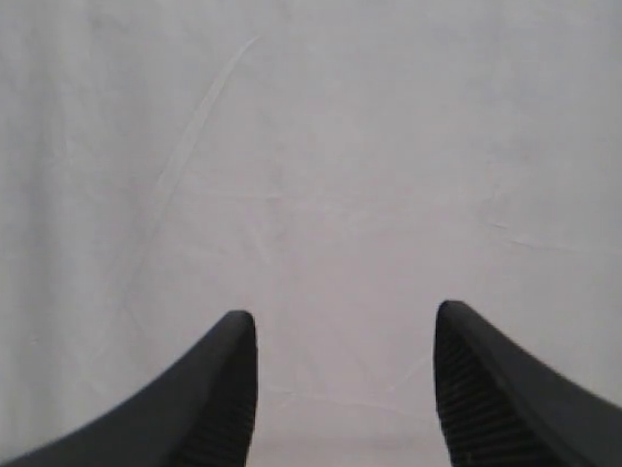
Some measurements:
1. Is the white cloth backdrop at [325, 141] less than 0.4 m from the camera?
No.
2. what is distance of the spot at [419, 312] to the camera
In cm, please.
The camera is 70.5 cm from the spot at [419, 312].
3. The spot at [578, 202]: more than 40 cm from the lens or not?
Yes.
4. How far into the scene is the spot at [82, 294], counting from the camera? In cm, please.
The depth is 76.5 cm.
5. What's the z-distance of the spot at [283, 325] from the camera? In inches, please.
It's about 28.5 in away.
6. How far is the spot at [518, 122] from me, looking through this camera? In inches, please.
28.1 in from the camera.
